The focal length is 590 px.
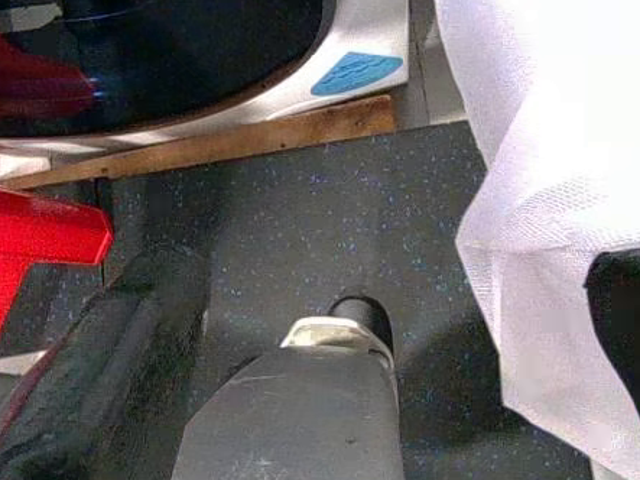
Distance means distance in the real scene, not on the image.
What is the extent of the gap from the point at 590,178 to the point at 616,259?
0.023 meters

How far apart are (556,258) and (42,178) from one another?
2.634 ft

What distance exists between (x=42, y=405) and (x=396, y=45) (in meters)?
0.561

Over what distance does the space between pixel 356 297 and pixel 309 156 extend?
15.9 cm

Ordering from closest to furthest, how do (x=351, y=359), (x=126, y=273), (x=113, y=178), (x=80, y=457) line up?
(x=80, y=457) → (x=126, y=273) → (x=351, y=359) → (x=113, y=178)

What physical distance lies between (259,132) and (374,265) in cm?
23.1

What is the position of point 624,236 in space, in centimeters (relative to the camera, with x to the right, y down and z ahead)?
(5.4, -0.1, 10.4)

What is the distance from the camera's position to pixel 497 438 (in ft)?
1.903

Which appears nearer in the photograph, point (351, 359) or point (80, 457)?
point (80, 457)

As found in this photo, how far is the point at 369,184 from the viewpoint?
0.618 meters

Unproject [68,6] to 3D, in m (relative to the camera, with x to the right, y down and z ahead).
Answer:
(-0.266, -0.246, 0.597)

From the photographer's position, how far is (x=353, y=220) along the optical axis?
2.034ft

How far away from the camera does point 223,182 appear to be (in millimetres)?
649

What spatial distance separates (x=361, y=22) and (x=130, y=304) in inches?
18.03

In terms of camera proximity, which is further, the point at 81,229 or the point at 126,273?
the point at 81,229

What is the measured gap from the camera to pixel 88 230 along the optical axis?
0.638 m

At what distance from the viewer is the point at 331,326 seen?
327mm

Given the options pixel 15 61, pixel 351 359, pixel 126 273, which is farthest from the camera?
pixel 15 61

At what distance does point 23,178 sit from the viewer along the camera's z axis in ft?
2.599

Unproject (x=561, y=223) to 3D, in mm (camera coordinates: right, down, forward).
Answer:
(45, -3, 110)

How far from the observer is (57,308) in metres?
0.680

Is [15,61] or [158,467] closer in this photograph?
[158,467]

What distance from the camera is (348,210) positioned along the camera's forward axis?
0.621 meters
